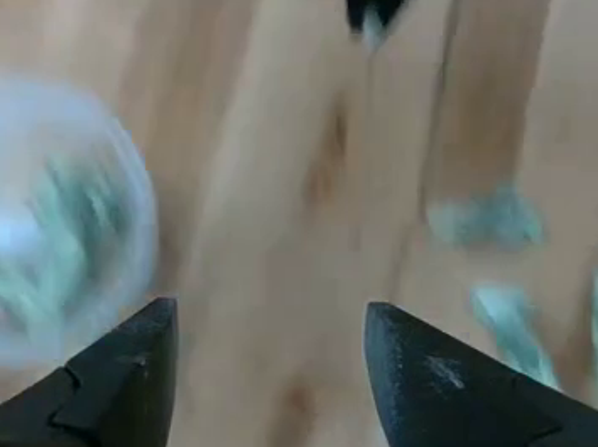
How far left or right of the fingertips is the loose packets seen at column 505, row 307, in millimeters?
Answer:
Maybe 106 millimeters right.
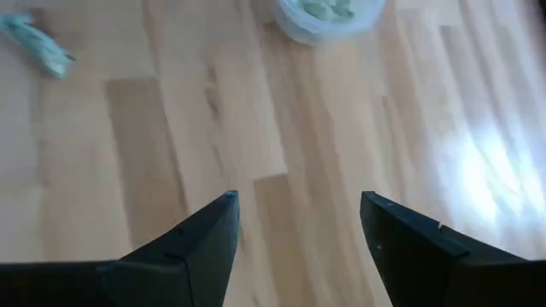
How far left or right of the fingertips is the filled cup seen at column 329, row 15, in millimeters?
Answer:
Maybe 35 millimeters right.
